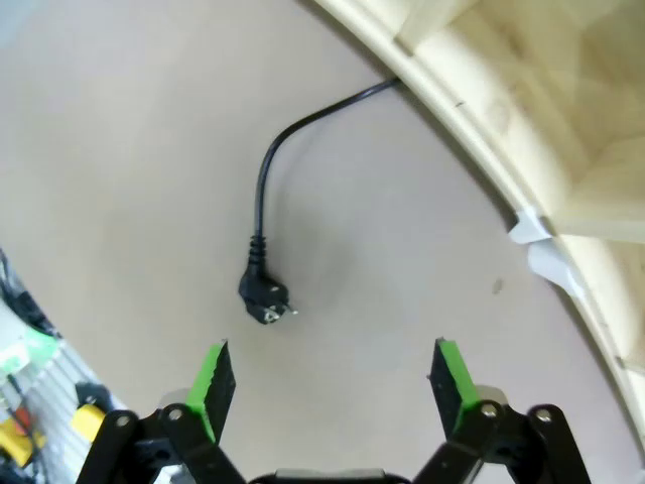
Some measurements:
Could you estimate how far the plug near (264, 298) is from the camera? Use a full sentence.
Seen from the camera, the plug near (264, 298) lies at a depth of 28.5 centimeters.

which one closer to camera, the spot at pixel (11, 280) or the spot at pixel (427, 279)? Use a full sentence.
Comparing how far the spot at pixel (11, 280) and the spot at pixel (427, 279) are from the camera, the nearer is the spot at pixel (427, 279).

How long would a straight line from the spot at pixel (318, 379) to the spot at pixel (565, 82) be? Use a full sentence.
The segment joining the spot at pixel (318, 379) and the spot at pixel (565, 82) has a length of 35.5 centimeters.

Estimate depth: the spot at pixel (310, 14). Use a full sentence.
The camera is separated from the spot at pixel (310, 14) by 29.8 centimeters.

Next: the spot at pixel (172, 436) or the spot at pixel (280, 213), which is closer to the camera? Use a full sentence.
Looking at the spot at pixel (172, 436) and the spot at pixel (280, 213), what sits nearer the lens is the spot at pixel (172, 436).

